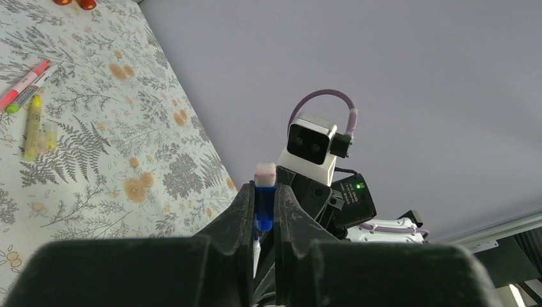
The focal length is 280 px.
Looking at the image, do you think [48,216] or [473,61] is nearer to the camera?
[48,216]

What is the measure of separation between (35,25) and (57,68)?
0.245 feet

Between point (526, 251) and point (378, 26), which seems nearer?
point (378, 26)

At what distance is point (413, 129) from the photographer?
2.468 feet

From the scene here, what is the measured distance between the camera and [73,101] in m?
0.436

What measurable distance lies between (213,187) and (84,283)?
70.9 centimetres

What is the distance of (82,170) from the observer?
399 mm

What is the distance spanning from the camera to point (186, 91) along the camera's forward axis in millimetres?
833

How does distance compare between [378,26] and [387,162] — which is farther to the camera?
[387,162]

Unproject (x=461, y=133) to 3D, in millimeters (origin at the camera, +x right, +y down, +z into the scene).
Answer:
(510, -60, 733)

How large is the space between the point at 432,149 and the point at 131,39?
83.7 centimetres

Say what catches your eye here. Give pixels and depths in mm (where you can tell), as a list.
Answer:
- pink-red pen (22,83): 365 mm
- dark blue pen cap (263,208)
- pale yellow pen (32,125): 350 mm

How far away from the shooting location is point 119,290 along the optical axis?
0.100 feet

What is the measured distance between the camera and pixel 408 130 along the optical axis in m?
0.756

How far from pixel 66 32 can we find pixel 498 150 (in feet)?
3.354

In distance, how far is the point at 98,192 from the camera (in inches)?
15.94

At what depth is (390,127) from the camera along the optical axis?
0.762 meters

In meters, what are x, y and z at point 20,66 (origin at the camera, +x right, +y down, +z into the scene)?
(-0.352, -0.126, 0.381)
